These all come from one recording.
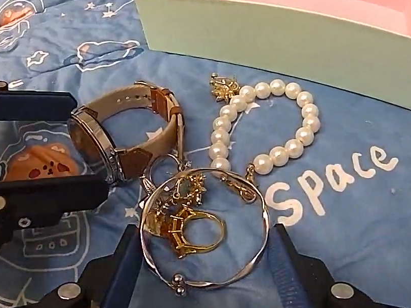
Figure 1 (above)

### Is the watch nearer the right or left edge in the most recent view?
Left.

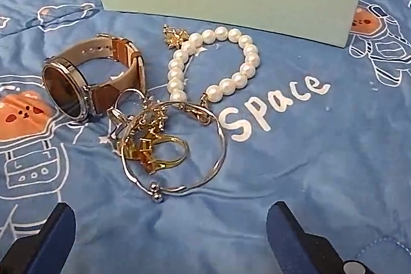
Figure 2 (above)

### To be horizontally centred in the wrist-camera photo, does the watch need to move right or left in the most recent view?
Right.

